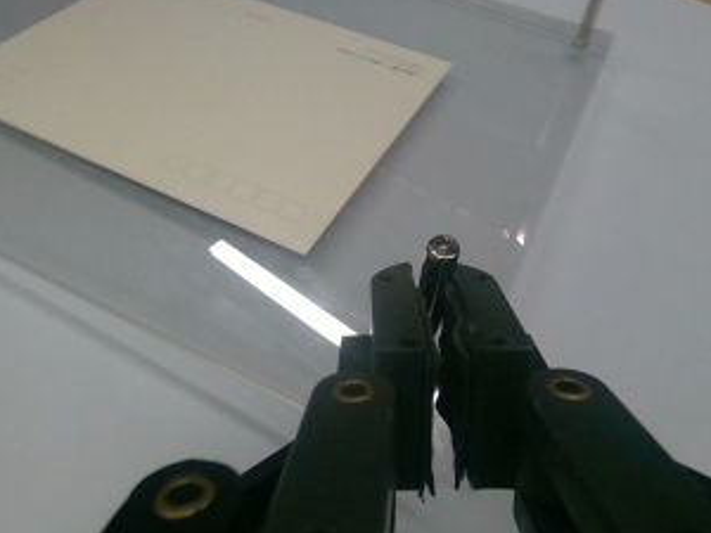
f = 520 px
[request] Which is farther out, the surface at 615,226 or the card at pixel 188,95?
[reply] Looks like the card at pixel 188,95.
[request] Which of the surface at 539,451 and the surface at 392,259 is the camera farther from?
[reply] I'd go with the surface at 392,259.
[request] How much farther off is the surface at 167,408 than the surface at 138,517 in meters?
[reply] Depth difference is 0.100 m.
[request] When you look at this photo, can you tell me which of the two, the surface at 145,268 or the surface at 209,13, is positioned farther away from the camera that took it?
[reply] Looks like the surface at 209,13.
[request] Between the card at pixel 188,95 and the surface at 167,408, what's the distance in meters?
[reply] Around 0.144 m.
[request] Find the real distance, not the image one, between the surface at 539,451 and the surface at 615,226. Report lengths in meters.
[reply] roughly 0.165 m
